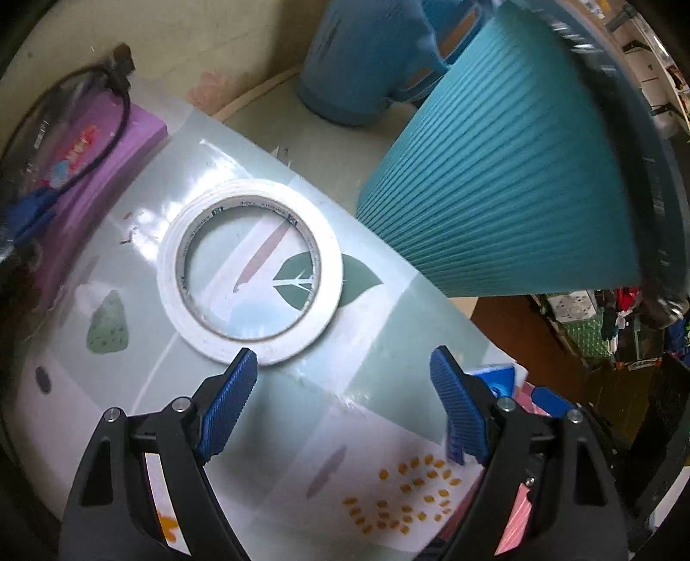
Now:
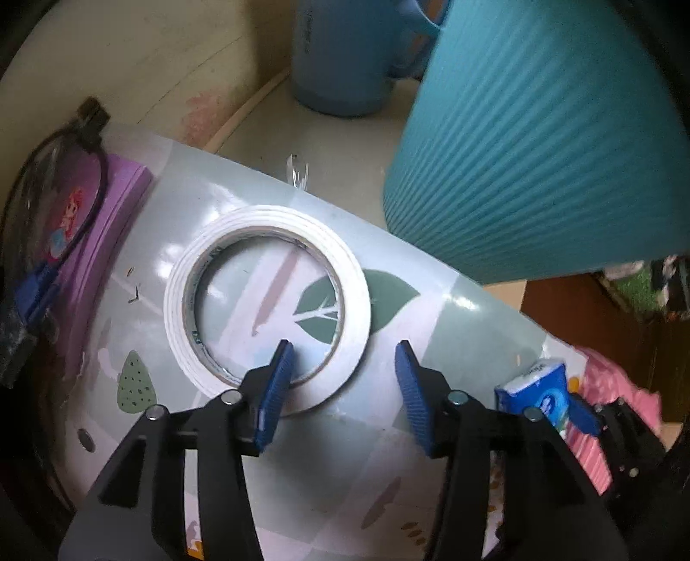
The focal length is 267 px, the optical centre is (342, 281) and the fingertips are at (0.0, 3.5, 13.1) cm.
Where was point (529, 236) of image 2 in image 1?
[481, 252]
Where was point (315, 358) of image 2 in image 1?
[285, 319]
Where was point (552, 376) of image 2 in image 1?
[498, 373]
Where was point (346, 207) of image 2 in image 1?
[333, 198]
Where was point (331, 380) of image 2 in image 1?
[297, 340]
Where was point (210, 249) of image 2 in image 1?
[213, 207]
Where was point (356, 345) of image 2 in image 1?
[323, 314]
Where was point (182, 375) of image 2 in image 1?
[163, 315]
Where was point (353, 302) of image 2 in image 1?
[328, 275]
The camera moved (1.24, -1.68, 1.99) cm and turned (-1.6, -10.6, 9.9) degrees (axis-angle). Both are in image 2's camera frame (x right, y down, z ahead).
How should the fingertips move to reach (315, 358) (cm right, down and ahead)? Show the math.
Match in image 1: (285, 319)
Lens distortion: small
With the camera's turn undone = (285, 319) rotated by (1.6, 10.6, -9.9) degrees = (342, 316)
Parallax in y = 316 - 358 = -42 px
Pixels from centre = 316 - 281 = 35 px
Depth = (focal length * move down - pixels from centre * move ahead) / parallax = (267 * (-1.68) - 35 * 1.99) / (-42) = (-448.56 - 69.65) / (-42) = -518.21 / (-42) = 12.3 cm
Right of the camera = (x - centre x) * depth / focal length = (315 - 342) * 12.3 / 267 = -1.2 cm
Down from the camera = (y - centre y) * depth / focal length = (358 - 281) * 12.3 / 267 = 3.5 cm
Offset = (right, down, depth) - fingertips = (-1.2, 3.5, 12.3) - (0.0, 3.5, 13.1) = (-1.2, 0.0, -0.8) cm
Between the fingers? yes
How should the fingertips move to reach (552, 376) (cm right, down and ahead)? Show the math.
Match in image 1: (498, 373)
Lens distortion: too large to triangulate
Depth ~ 11.8 cm
Right of the camera ~ 12.9 cm
Down from the camera ~ 5.8 cm
Offset = (right, down, depth) - fingertips = (12.9, 5.8, 11.8) - (0.0, 3.5, 13.1) = (12.9, 2.3, -1.3) cm
Between the fingers? no
